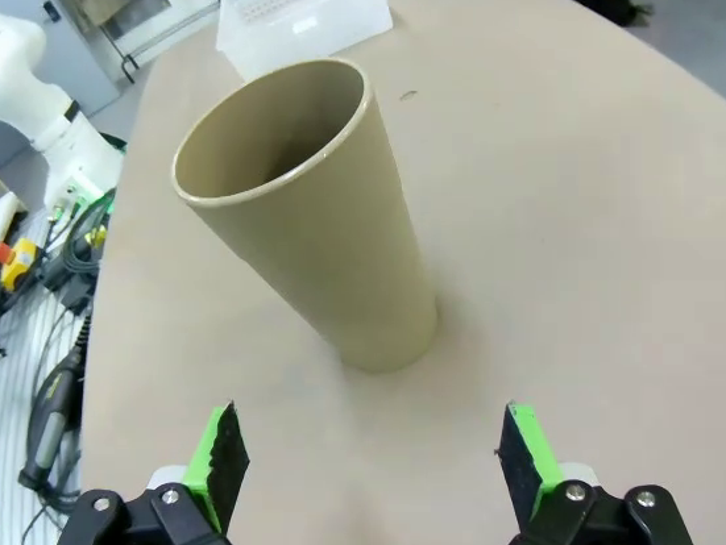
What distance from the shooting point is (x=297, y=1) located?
0.704 m

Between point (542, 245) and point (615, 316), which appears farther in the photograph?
point (542, 245)

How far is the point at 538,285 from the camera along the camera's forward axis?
0.272 metres

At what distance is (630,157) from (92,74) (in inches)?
152.08

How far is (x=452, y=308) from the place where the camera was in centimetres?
28.4

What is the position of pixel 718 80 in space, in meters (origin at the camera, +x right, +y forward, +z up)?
(1.404, 1.416, 0.764)

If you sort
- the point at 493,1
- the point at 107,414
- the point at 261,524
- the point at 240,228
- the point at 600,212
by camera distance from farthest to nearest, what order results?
the point at 493,1
the point at 107,414
the point at 600,212
the point at 261,524
the point at 240,228

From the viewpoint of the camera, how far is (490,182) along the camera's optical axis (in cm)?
33.2

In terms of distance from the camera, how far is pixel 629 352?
0.751 feet

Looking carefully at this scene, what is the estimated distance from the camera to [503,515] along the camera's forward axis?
0.674 ft

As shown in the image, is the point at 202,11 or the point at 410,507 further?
the point at 202,11

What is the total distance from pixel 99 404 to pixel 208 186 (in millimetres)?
247

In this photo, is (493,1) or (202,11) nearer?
(493,1)

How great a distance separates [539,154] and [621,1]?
2099 millimetres

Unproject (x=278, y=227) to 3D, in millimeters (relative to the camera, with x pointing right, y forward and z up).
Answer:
(-29, 164, 16)

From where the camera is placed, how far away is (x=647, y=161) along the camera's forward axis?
0.295 m

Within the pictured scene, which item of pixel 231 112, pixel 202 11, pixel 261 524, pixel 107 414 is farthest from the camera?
pixel 202 11

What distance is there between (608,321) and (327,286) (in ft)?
0.524

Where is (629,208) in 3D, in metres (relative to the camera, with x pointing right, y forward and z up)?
(0.174, 0.279, 0.042)

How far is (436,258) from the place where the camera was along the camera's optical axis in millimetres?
309

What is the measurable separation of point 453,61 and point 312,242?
0.353 meters

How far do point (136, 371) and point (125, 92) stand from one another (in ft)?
12.022

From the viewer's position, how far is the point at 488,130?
365 millimetres
